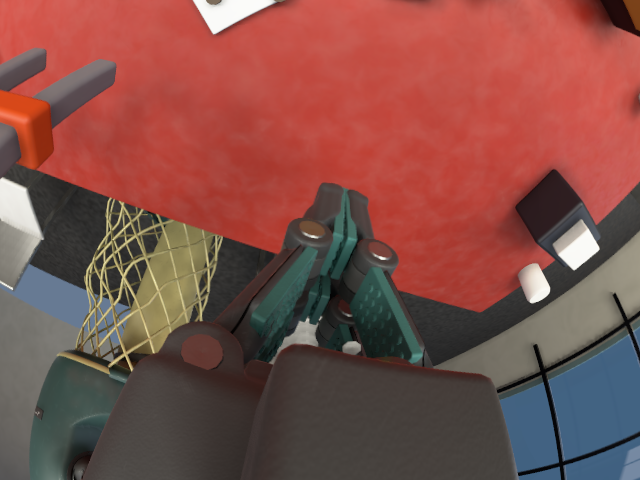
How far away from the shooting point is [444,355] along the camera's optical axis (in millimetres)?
3649

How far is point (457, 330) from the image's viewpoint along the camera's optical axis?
2.930 metres

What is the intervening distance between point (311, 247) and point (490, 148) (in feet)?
1.657

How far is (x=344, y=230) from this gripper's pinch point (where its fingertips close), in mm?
33

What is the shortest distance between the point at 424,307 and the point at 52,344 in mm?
5517

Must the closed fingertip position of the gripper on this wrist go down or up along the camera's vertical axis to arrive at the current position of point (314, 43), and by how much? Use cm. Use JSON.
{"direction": "up", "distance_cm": 27.4}

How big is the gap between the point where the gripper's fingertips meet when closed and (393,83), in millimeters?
345

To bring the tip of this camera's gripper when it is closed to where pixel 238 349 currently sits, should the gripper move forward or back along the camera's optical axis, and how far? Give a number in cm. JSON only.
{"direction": "back", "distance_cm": 8.7}

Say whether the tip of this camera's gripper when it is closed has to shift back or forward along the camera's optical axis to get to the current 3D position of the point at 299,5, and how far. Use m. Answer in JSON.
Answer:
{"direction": "forward", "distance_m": 0.143}

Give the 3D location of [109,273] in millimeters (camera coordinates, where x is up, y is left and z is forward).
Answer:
(-305, 1919, 2043)

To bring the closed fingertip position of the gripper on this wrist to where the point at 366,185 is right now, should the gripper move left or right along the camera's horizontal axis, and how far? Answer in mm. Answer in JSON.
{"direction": "right", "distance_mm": 83}

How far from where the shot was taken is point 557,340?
2.373m

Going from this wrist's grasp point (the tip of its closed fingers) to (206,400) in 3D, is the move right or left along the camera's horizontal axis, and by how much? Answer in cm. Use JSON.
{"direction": "left", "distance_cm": 2.2}

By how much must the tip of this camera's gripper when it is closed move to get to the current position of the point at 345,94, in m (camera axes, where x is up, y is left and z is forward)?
(0.221, -0.035, 0.245)

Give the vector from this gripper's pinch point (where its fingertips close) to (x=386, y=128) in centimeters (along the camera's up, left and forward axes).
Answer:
(18.4, -10.4, 28.6)

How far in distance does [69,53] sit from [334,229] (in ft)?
1.843

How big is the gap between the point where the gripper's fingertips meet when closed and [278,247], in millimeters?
514

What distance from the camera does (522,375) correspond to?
2633 millimetres

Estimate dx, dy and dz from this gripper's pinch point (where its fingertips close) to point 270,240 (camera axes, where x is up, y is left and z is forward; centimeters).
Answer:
(0.1, 11.5, 48.6)

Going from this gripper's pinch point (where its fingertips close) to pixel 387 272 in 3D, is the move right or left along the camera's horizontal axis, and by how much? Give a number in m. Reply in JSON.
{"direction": "right", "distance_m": 0.018}
